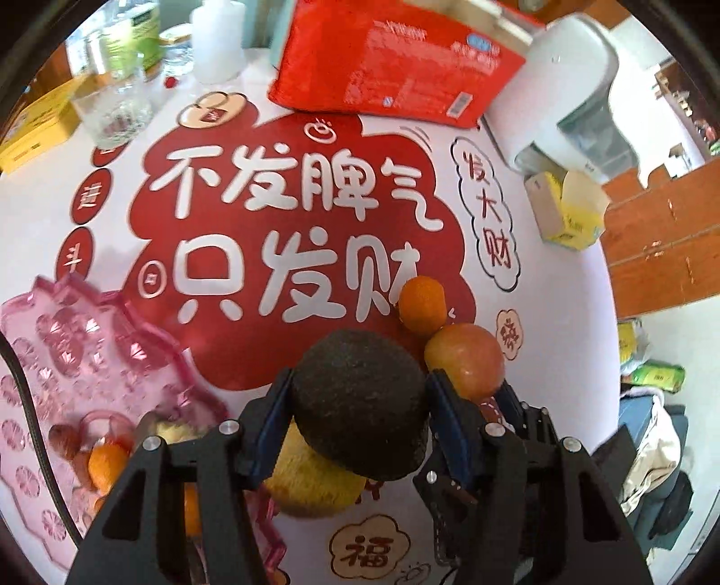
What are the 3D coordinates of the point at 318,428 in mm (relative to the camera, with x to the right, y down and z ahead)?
(-14, 42, 87)

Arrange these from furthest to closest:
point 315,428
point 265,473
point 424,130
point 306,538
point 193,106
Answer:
point 424,130 → point 193,106 → point 306,538 → point 315,428 → point 265,473

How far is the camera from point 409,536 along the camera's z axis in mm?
195

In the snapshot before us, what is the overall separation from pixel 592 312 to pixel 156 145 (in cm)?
66.8

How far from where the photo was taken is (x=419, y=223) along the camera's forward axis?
0.261 metres

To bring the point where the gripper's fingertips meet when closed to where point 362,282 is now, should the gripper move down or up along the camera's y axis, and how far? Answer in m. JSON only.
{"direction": "up", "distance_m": 0.054}

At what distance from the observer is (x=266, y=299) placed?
0.659 ft

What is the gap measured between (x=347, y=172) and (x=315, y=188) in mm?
39

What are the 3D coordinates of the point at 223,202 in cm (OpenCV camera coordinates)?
(-11.3, -8.7, 20.2)

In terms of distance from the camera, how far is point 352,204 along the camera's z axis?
0.788 ft

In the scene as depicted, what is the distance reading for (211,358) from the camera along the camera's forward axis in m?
0.179

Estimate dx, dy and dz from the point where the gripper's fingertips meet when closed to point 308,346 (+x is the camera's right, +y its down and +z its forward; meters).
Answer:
(-0.037, -0.004, 0.074)

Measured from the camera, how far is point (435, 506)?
0.444 ft

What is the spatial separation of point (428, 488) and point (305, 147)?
30.0 cm

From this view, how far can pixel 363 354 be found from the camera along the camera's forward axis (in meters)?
0.091

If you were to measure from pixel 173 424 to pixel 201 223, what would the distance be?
157 mm

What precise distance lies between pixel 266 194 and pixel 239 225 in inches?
1.46

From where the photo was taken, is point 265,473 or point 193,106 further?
point 193,106

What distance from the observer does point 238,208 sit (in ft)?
0.674

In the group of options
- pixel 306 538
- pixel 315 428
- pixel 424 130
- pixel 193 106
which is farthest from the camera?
pixel 424 130

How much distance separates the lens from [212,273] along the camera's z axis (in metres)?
0.190

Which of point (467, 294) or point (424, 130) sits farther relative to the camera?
point (424, 130)

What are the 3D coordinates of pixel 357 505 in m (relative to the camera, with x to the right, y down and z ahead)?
(0.000, 0.169, 0.189)

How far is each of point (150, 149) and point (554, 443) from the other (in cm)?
46.6

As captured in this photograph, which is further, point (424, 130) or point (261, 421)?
point (424, 130)

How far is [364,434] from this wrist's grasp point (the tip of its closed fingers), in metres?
0.046

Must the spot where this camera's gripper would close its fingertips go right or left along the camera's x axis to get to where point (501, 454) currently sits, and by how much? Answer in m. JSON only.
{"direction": "right", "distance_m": 0.039}
